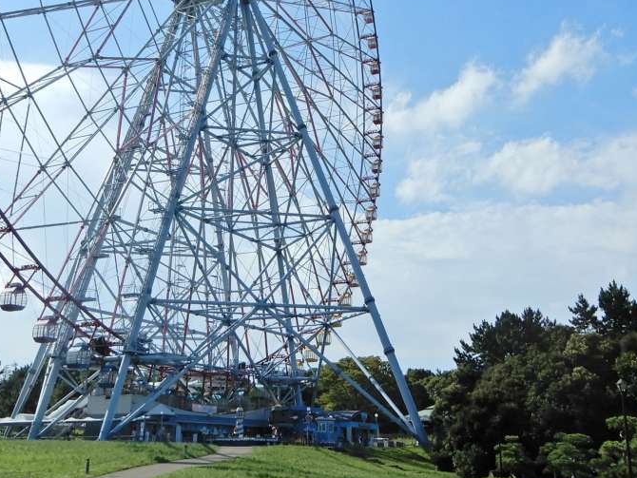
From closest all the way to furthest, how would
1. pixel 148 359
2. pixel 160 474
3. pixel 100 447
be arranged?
pixel 160 474, pixel 100 447, pixel 148 359

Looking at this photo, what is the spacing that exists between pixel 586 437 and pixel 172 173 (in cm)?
2171

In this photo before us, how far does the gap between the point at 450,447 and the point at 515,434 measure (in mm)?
3772

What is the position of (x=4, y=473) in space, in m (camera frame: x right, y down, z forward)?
(-9.23, 6.85, 25.06)

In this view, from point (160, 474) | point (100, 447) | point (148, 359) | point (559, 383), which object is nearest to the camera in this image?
point (160, 474)

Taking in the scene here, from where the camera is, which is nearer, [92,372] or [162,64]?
[162,64]

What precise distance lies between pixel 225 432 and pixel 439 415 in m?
14.0

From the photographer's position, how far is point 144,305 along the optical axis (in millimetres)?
35153

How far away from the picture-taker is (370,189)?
46.1 m

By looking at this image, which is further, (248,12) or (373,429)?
(373,429)

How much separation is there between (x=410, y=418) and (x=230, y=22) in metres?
22.5

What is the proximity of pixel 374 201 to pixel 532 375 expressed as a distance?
1632cm

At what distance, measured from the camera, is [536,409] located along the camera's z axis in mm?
48130

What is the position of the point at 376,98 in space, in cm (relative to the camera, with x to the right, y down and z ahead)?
(323, -777, 4444)

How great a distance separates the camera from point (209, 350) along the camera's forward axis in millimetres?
38872

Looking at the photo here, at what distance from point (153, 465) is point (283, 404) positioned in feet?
70.1

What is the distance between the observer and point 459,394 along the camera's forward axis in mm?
50702

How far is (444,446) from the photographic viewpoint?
48.0m

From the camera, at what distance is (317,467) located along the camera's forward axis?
3406cm

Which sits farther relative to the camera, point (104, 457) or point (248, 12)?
point (248, 12)

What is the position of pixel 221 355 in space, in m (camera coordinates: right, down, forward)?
(-5.25, 6.26, 45.19)

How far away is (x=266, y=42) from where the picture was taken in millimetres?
37796

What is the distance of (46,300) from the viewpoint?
95.2ft
